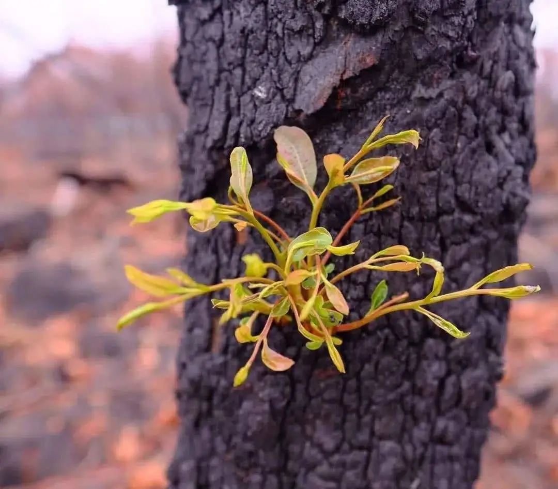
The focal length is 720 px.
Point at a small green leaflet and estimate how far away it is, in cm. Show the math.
Pixel: (297, 157)
Edges: (284, 125), (313, 200)
Size in pixels = sqrt((313 - 284)**2 + (200 - 125)**2) = 80 px
Actual size ~ 3.5 cm
Depth = focal length * actual size / size in pixels = 720 * 3.5 / 80 = 31.5 cm
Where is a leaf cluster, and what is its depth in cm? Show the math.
Pixel: (305, 255)
Edges: (127, 268), (529, 265)
Size in pixels = sqrt((529 - 127)**2 + (268 - 265)**2) = 402 px
Actual size ~ 16.5 cm
Depth = focal length * actual size / size in pixels = 720 * 16.5 / 402 = 29.6 cm
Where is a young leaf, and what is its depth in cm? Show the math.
Pixel: (241, 176)
Edges: (237, 146), (248, 211)
Size in pixels = sqrt((248 - 237)**2 + (211 - 146)**2) = 66 px
Actual size ~ 2.6 cm
Depth = focal length * actual size / size in pixels = 720 * 2.6 / 66 = 28.4 cm
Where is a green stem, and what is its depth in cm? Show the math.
Pixel: (319, 205)
Edges: (308, 230), (330, 179)
Size in pixels = sqrt((330 - 308)**2 + (230 - 179)**2) = 56 px
Actual size ~ 2.3 cm
Depth = focal length * actual size / size in pixels = 720 * 2.3 / 56 = 29.6 cm
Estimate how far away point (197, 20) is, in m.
0.36
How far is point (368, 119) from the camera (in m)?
0.33
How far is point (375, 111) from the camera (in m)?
0.33
